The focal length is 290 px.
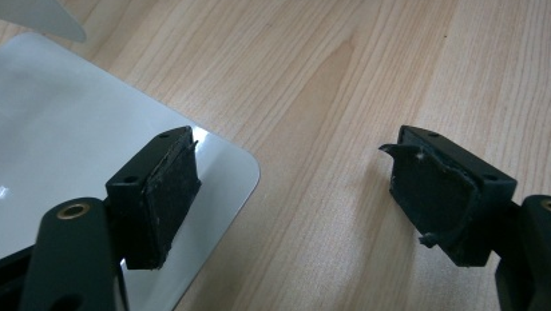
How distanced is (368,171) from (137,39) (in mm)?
118

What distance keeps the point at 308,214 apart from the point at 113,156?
0.074 meters

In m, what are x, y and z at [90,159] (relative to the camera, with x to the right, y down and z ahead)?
(-0.068, 0.001, 0.106)

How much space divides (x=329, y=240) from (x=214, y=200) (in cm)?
4.1

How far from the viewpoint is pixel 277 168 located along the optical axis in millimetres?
107

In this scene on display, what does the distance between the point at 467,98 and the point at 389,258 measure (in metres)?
0.077

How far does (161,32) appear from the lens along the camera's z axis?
0.134 metres

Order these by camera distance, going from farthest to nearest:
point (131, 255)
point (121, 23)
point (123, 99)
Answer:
point (121, 23) > point (123, 99) > point (131, 255)

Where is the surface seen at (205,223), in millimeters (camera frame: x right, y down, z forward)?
(-24, 23, 98)

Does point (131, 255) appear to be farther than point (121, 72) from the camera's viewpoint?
No

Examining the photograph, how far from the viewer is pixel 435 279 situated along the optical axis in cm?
9.1

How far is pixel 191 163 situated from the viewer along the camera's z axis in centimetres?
9.1

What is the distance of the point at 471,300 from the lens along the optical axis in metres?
0.089

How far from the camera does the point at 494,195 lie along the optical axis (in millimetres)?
64

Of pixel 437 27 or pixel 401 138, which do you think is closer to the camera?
pixel 401 138

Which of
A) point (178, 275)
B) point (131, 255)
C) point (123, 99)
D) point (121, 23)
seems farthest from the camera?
point (121, 23)

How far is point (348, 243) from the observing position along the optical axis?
0.314 feet

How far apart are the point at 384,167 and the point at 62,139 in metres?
0.122

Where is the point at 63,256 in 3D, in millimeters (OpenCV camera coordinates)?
(-38, 18, 52)

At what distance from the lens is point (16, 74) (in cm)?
12.3

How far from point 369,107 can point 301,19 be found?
0.186ft

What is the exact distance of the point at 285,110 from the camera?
11.7 centimetres

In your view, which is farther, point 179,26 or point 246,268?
point 179,26
